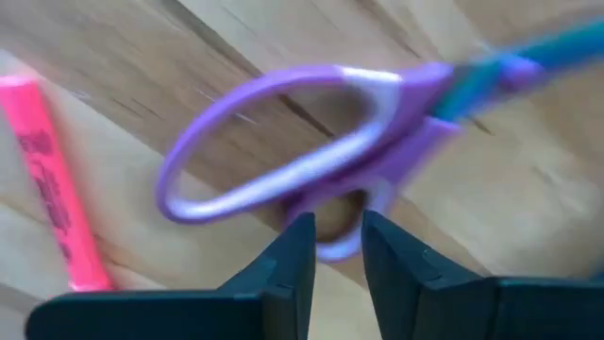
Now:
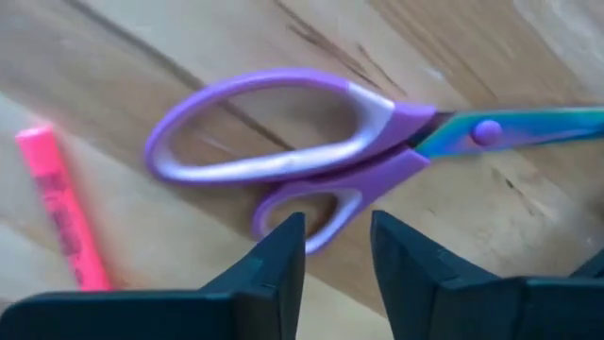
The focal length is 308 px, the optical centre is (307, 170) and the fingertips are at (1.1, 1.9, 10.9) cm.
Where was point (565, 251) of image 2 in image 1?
[583, 246]
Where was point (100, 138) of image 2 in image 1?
[95, 94]
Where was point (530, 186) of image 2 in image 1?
[563, 177]
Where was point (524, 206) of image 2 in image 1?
[553, 197]
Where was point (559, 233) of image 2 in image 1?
[583, 228]
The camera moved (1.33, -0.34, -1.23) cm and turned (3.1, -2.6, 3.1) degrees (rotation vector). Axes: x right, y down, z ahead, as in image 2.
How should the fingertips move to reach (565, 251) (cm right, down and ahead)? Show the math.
In image 1: (583, 246)
Lens distortion: small
With the camera's turn undone = (583, 246) rotated by (-3.1, 2.6, -3.1) degrees = (618, 251)
Shift in x = 618 − 565 = 53 px
Pixels from centre = 618 − 307 = 311 px
Depth = (focal length × move right − pixels from centre × move ahead) ÷ shift = (308 × 1.33 − 311 × (-1.23)) ÷ 53 = (409.64 − (-382.53)) ÷ 53 = 792.17 ÷ 53 = 14.9 cm
Right of the camera ≈ 12.7 cm
Down from the camera ≈ 4.0 cm
From the fingertips = (right, down, depth) − fingertips = (12.7, 4.0, 14.9) − (1.1, 1.9, 10.9) = (11.6, 2.1, 4.0) cm
Would the fingertips close on that exact spot? no
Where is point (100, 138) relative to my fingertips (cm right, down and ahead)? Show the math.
In image 1: (95, 94)
Lens distortion: small
With the camera's turn undone = (95, 94) rotated by (-3.1, 2.6, -3.1) degrees = (114, 124)
Shift in x = 114 − 100 = 14 px
Pixels from centre = 114 − 307 = -193 px
Depth = (focal length × move right − pixels from centre × move ahead) ÷ shift = (308 × 1.33 − (-193) × (-1.23)) ÷ 14 = (409.64 − 237.39) ÷ 14 = 172.25 ÷ 14 = 12.3 cm
Right of the camera = (x − centre x) × depth ÷ focal length = (100 − 307) × 12.3 ÷ 308 = -8.3 cm
Down from the camera = (y − centre y) × depth ÷ focal length = (138 − 170) × 12.3 ÷ 308 = -1.3 cm
From the fingertips = (right, down, depth) − fingertips = (-8.3, -1.3, 12.3) − (1.1, 1.9, 10.9) = (-9.4, -3.2, 1.4) cm
Would the fingertips close on that exact spot? no
